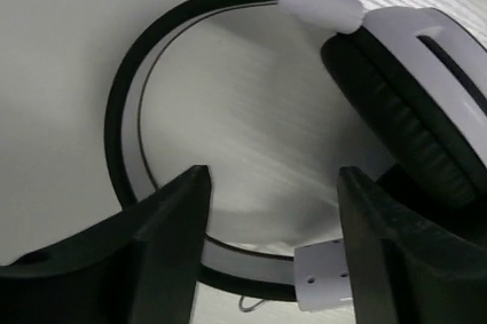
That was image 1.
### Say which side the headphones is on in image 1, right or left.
Right

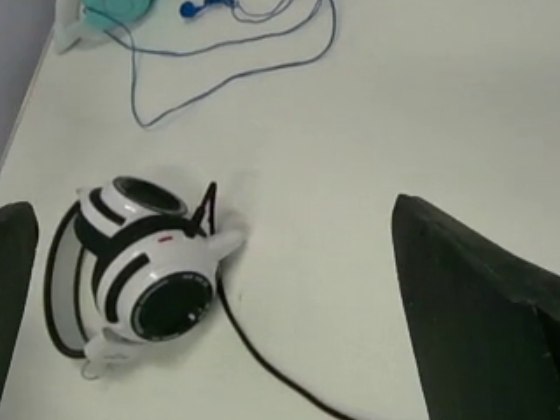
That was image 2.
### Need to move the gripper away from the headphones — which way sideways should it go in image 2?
Right

